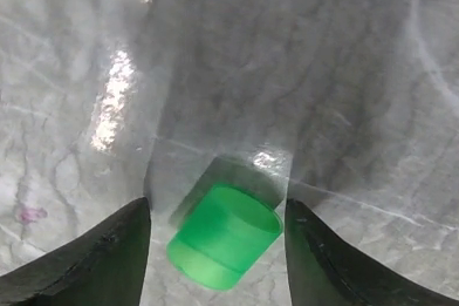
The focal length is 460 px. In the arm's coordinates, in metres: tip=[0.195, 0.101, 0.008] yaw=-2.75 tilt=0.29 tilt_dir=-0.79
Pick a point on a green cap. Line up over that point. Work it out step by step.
Green cap: pixel (231, 228)
Where the gripper would land: (215, 213)
Gap right in the picture ~ 0.007 m
Gap up in the picture ~ 0.006 m (measured in the arm's xy plane; from this camera angle, the point appears below the landing spot)
Picture right, in the arm's axes = (cos(yaw), sin(yaw)) = (cos(-2.75), sin(-2.75)) = (-0.924, -0.382)
Picture up, in the arm's axes = (-sin(yaw), cos(yaw)) = (0.382, -0.924)
Move = gap right * picture right + gap up * picture up = 0.007 * (-0.924, -0.382) + 0.006 * (0.382, -0.924) = (-0.004, -0.008) m
New position = tip + move = (0.195, 0.101) + (-0.004, -0.008) = (0.191, 0.093) m
Length of the move = sqrt((-0.004)**2 + (-0.008)**2) = 0.009 m
Lined up already (within 0.02 m)? 0.009 < 0.02, so yes
